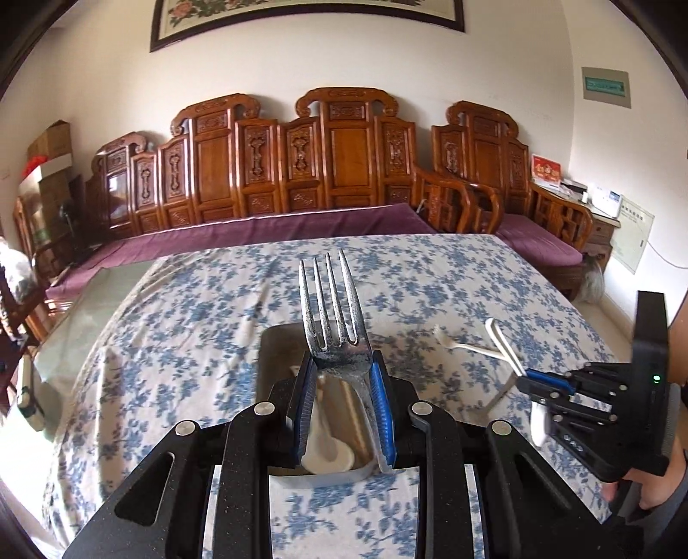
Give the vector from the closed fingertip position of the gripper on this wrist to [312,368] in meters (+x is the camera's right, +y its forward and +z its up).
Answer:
(-0.013, -0.020, 0.002)

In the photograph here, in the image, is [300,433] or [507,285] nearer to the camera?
[300,433]

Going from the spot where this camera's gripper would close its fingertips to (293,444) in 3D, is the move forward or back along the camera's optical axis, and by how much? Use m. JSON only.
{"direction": "back", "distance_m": 0.062}

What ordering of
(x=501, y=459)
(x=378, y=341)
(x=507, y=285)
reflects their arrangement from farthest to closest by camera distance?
(x=507, y=285)
(x=378, y=341)
(x=501, y=459)

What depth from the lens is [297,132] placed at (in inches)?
44.41

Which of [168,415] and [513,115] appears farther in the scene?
[513,115]

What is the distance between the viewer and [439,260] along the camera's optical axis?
1.995 feet

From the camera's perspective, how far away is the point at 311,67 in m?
0.98

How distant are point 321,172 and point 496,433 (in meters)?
1.32

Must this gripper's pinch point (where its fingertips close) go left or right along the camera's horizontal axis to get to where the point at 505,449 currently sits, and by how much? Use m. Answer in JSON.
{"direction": "right", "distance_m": 0.046}

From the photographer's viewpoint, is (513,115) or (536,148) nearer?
(513,115)

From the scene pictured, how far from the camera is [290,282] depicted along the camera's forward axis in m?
0.54

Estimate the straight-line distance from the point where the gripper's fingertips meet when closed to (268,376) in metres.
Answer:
0.23

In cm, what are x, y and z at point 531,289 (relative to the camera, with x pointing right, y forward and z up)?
(44.2, 50.9, 0.9)

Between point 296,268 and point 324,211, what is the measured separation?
2.346 ft

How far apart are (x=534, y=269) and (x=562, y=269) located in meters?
0.55

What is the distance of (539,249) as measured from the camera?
882 mm

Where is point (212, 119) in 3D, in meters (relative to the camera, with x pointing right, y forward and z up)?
(-0.679, 1.027, 0.894)

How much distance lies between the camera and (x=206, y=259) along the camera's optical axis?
25.09 inches

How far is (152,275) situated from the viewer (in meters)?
0.58

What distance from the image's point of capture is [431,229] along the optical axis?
1.03 meters

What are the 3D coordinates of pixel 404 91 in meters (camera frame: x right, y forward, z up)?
(0.325, 1.079, 1.070)

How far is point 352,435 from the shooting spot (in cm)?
27.7

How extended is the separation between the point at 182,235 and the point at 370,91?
1.17 m

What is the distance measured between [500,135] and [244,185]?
4.890ft

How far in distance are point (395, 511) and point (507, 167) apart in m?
1.71

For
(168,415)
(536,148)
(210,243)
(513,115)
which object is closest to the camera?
(168,415)
